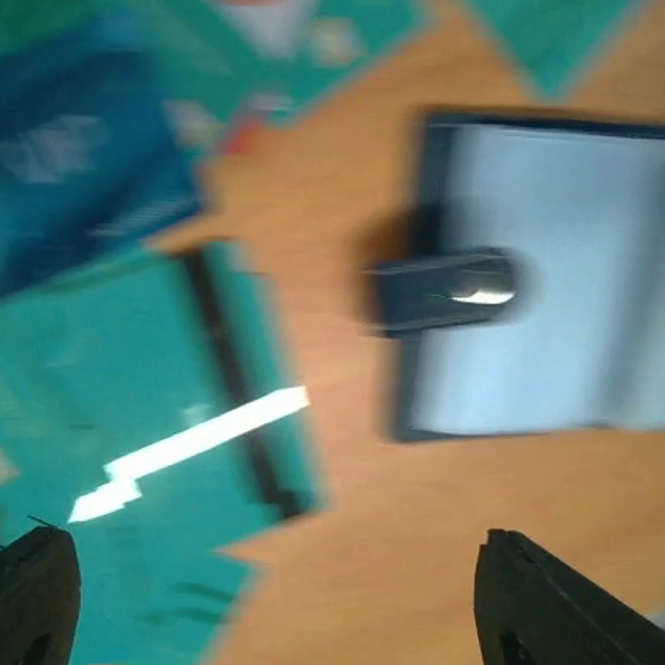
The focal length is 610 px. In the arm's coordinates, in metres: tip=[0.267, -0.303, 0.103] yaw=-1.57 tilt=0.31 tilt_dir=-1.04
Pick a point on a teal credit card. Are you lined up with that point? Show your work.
Teal credit card: pixel (551, 27)
Spot straight below the gripper: (195, 375)
Error right in the image ~ 0.104 m
Error up in the image ~ 0.098 m
Image right, in the arm's axes = (cos(yaw), sin(yaw)) = (cos(-1.57), sin(-1.57)) = (0.001, -1.000)
Image up, in the arm's axes = (-sin(yaw), cos(yaw)) = (1.000, 0.001)
Move = error right * image right + error up * image up = 0.104 * (0.001, -1.000) + 0.098 * (1.000, 0.001) = (0.098, -0.104) m
Target = tip + move = (0.267, -0.303) + (0.098, -0.104) = (0.365, -0.407) m
Length of the move = sqrt(0.098**2 + (-0.104)**2) = 0.143 m
Lined up (within 0.02 m)? 0.143 >= 0.02, so no
